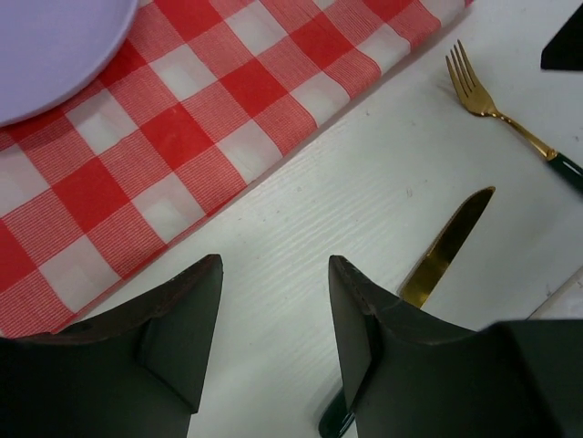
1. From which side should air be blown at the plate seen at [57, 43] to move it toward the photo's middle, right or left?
left
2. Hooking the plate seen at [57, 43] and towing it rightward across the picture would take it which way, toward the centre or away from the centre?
toward the centre
